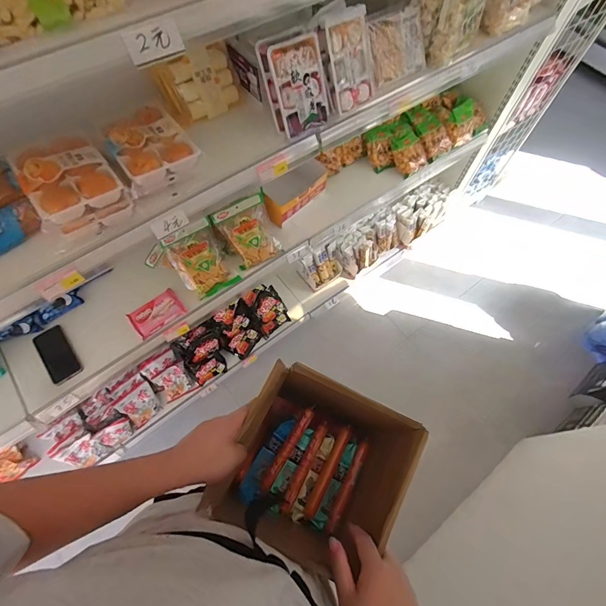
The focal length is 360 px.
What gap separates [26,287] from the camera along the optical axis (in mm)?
615

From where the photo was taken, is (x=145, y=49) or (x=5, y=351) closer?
(x=145, y=49)

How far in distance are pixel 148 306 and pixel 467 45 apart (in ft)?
3.63

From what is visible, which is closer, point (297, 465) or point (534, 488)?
point (297, 465)

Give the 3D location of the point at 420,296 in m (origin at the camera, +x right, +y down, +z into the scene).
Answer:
(0.600, -0.031, 1.820)

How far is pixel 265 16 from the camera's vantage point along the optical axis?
549 mm

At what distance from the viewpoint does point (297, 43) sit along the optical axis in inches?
27.36

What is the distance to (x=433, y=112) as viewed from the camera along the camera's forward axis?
4.502ft

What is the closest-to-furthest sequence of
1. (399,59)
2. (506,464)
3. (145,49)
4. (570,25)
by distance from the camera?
(145,49) → (399,59) → (570,25) → (506,464)

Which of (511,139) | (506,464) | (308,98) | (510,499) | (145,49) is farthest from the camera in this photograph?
(511,139)

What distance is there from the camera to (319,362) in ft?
6.23

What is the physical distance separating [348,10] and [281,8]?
252 mm

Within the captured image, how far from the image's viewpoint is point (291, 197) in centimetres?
116.6

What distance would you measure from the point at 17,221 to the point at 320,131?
0.63 meters

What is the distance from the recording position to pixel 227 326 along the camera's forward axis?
1.43m

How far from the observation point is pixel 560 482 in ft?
3.88

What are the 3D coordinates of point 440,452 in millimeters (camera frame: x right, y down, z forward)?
(681, 741, 1763)

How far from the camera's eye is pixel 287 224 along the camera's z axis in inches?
48.35

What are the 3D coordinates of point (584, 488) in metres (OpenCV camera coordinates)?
(0.867, 0.573, 1.098)

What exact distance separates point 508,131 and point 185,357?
1701mm

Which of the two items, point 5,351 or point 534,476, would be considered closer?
point 5,351

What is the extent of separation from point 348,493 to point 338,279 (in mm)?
1171

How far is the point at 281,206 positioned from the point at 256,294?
1.681 feet
